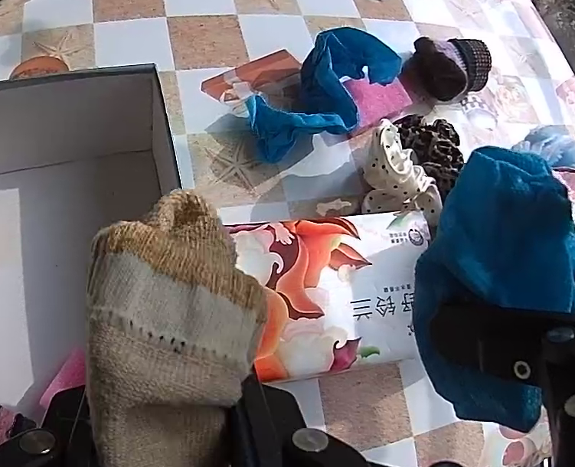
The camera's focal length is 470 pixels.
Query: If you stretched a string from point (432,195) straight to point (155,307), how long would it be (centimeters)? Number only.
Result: 27.5
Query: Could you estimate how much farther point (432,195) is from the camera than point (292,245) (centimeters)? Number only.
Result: 4.8
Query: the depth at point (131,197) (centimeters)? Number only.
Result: 32.0
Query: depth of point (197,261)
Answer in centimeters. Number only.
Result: 9.0
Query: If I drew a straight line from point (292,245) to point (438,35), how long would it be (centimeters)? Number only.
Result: 34.2
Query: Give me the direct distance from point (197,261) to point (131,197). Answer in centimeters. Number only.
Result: 25.0
